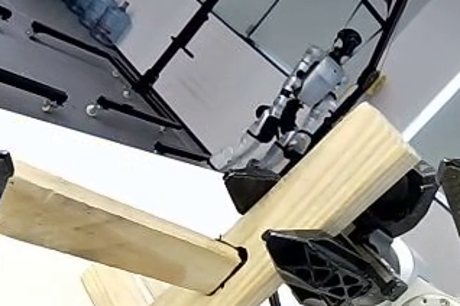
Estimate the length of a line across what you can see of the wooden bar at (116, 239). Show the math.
Physical size ≈ 2.7 cm
Opposite edges: (108, 264), (128, 206)
Size in pixels = √((128 - 108)² + (264 - 206)²) = 61 px
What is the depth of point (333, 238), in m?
0.207
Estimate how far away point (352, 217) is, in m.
0.202
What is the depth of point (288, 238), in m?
0.192
